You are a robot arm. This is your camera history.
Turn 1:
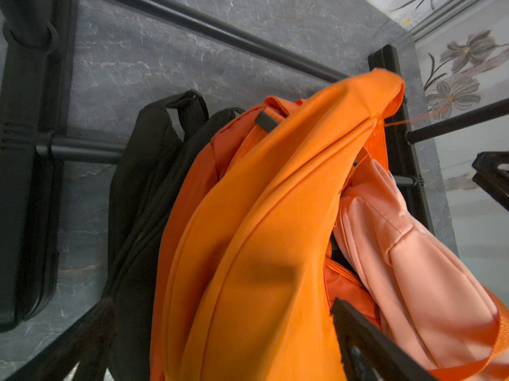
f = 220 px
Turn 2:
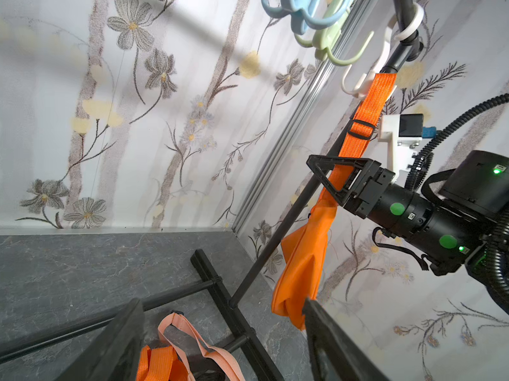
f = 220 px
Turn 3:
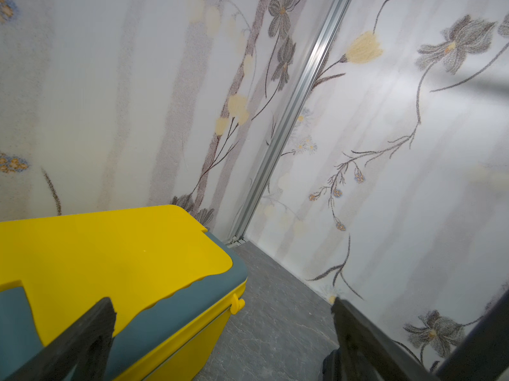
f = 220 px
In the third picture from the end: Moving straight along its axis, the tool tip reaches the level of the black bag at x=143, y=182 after 8.9 centimetres.
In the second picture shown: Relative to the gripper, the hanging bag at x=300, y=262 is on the right.
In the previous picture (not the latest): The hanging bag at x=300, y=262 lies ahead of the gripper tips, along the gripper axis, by 18.3 centimetres.
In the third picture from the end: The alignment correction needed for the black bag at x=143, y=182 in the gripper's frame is 6.3 centimetres to the left and 1.5 centimetres up.
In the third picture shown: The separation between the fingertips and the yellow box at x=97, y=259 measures 12.2 centimetres.
